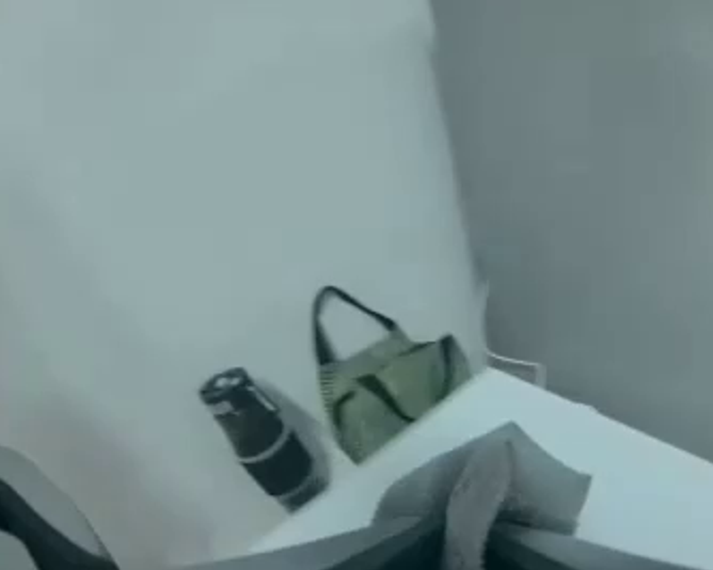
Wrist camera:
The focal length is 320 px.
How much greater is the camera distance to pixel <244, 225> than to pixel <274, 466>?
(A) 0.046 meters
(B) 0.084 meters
B
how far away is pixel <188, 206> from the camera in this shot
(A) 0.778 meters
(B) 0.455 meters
B
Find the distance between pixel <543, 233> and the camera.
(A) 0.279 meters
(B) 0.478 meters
B
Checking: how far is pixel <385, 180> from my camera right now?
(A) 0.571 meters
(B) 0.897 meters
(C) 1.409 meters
A
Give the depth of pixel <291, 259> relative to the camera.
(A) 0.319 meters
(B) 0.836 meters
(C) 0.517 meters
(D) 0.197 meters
C
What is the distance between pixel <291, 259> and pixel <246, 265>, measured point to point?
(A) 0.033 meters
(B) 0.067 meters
B
